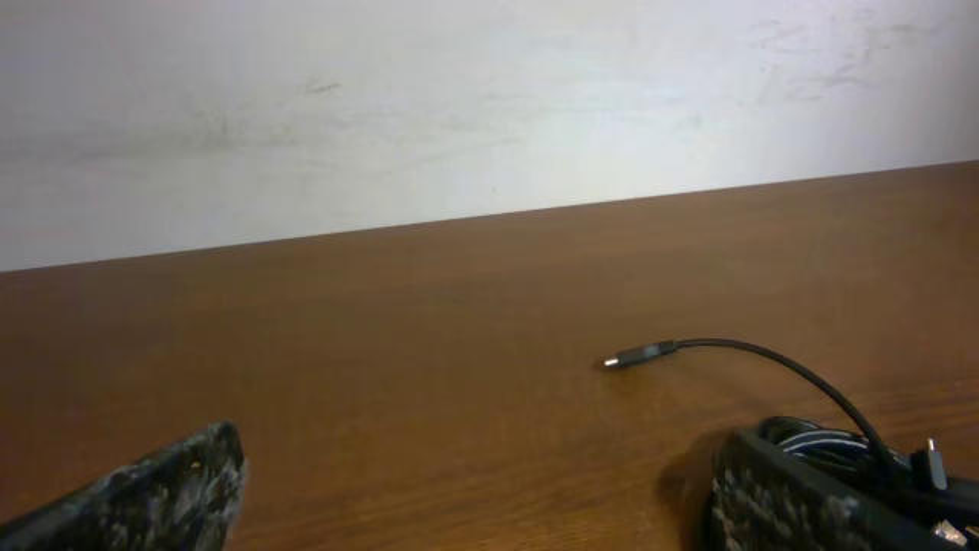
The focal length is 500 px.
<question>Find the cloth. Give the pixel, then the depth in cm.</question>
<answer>No cloth in view, so I can't say.</answer>
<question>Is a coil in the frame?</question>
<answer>yes</answer>
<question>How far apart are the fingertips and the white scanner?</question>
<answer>I can't see the white scanner here.</answer>
